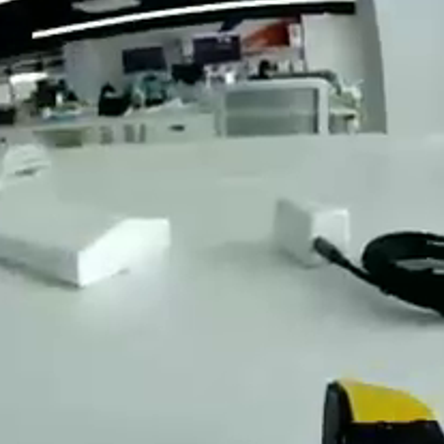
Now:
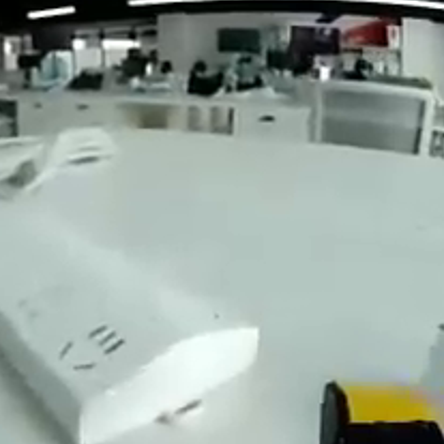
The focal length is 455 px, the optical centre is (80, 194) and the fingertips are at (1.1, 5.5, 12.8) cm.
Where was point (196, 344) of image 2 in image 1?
[133, 224]
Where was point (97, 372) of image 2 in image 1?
[78, 240]
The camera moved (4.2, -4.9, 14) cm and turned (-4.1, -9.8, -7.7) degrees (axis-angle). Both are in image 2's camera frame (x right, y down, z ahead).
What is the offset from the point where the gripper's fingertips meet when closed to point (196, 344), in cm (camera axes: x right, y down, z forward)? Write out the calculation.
In image 1: (133, 224)
Lens distortion: large, but it mostly cancels out here
Without the rotation = (133, 224) rotated by (4.1, 9.8, 7.7) degrees = (211, 204)
Shift in y = 204 - 344 = -140 px
Pixels from centre = 204 - 194 = 10 px
Depth = (focal length × move down - pixels from centre × move ahead) / shift = (455 × (-4.9) - 10 × 14) / (-140) = (-2229.5 - 140) / (-140) = -2369.5 / (-140) = 16.9 cm
Right of the camera ≈ 4.6 cm
Down from the camera ≈ 6.0 cm
Offset = (right, down, depth) - fingertips = (4.6, 6.0, 16.9) - (1.1, 5.5, 12.8) = (3.5, 0.5, 4.1) cm
Would the fingertips close on that exact spot? no
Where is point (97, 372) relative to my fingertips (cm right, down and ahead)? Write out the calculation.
In image 1: (78, 240)
Lens distortion: large, but it mostly cancels out here
Without the rotation = (78, 240) rotated by (4.1, 9.8, 7.7) degrees = (152, 212)
Shift in y = 212 - 372 = -160 px
Pixels from centre = 212 - 194 = 18 px
Depth = (focal length × move down - pixels from centre × move ahead) / shift = (455 × (-4.9) - 18 × 14) / (-160) = (-2229.5 - 252) / (-160) = -2481.5 / (-160) = 15.5 cm
Right of the camera ≈ 0.6 cm
Down from the camera ≈ 6.4 cm
Offset = (right, down, depth) - fingertips = (0.6, 6.4, 15.5) - (1.1, 5.5, 12.8) = (-0.5, 0.9, 2.7) cm
Would the fingertips close on that exact spot? no
